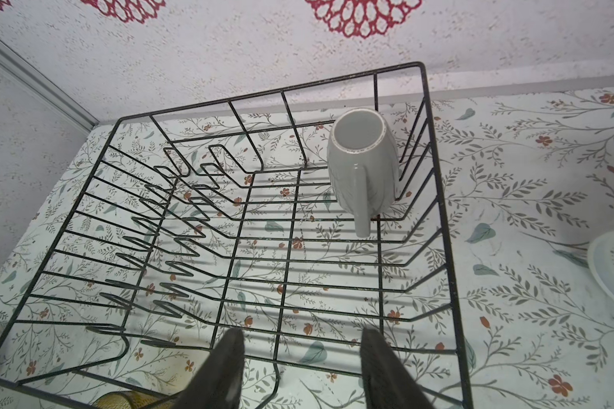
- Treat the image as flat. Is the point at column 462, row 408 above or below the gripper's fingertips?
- Below
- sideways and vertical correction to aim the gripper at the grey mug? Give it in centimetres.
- Right: 5.5 centimeters; up: 0.8 centimeters
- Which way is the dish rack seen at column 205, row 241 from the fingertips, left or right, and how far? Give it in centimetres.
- Left: 15.3 centimeters
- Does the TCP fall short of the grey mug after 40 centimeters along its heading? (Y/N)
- N
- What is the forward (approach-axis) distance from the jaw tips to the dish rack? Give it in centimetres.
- 27.1 centimeters
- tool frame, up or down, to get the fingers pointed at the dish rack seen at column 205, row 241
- Down
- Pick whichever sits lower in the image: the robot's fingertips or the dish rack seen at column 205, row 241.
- The robot's fingertips
